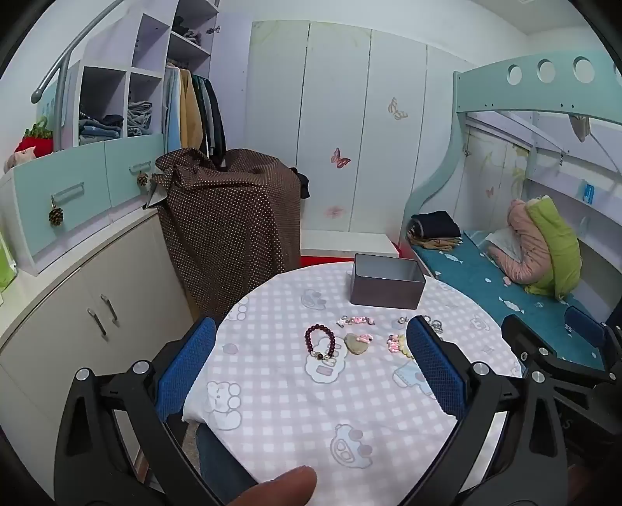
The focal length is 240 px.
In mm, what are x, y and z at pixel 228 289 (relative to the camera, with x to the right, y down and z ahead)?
(-343, 159, 936)

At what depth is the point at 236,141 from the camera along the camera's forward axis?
52.03 inches

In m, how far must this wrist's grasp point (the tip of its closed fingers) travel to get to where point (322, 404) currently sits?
0.216

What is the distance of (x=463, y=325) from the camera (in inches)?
15.73

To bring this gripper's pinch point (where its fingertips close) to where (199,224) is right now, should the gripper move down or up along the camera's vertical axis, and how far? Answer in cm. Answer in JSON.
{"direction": "up", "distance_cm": 13.3}

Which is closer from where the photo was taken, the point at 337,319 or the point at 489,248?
the point at 337,319

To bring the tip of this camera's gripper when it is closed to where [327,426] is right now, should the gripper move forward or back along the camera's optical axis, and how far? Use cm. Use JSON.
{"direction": "forward", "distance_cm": 10.7}

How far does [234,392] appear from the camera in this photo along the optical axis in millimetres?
272

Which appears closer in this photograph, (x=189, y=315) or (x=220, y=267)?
(x=220, y=267)

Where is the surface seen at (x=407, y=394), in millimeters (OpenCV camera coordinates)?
(137, 205, 276)

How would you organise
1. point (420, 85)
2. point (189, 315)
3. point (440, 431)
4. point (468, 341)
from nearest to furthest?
point (440, 431)
point (468, 341)
point (189, 315)
point (420, 85)

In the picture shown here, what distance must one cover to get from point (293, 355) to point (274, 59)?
1.574 m

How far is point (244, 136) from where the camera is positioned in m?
1.347

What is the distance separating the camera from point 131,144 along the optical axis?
2.098ft

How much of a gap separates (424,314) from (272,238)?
565 mm

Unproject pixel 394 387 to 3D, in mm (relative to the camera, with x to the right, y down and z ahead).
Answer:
(120, 197, 290)

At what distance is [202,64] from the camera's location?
1042 millimetres

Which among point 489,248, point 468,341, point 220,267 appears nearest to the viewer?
point 468,341

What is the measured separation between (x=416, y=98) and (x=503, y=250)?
3.701ft

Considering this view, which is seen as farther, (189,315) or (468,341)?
(189,315)

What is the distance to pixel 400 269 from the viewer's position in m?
0.514

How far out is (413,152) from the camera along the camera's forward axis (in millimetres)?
1383

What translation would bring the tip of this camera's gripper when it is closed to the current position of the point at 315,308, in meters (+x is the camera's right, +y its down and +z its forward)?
(0.007, 0.075, 0.320)

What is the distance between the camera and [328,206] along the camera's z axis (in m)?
1.576

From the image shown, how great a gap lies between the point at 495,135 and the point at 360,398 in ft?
6.372

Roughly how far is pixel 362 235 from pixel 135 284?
52.96 inches

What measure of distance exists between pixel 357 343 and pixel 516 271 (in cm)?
130.2
